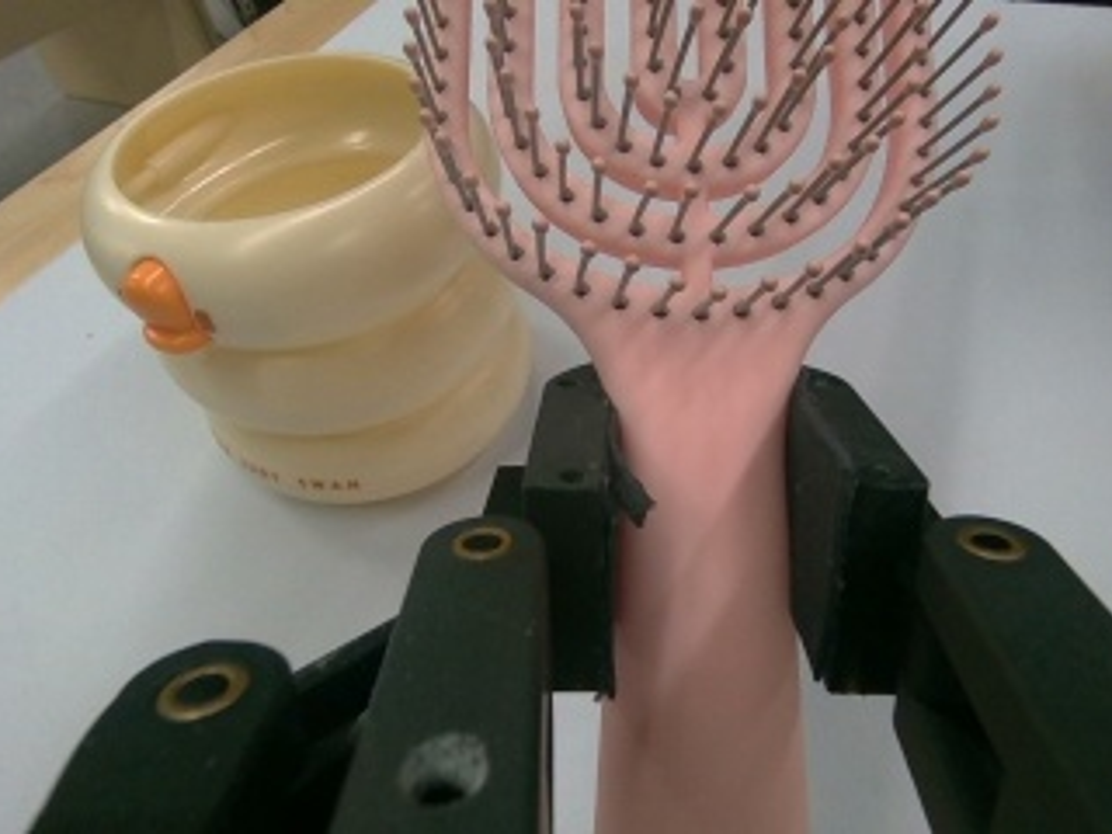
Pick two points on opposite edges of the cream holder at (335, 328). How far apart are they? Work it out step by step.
Real size ≈ 12.6 cm
Opposite edges: (209, 79), (401, 492)
Size in pixels = √((401 - 209)² + (492 - 79)²) = 455 px
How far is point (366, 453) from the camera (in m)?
0.21
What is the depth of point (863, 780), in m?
0.18
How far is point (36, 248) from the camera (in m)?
0.36
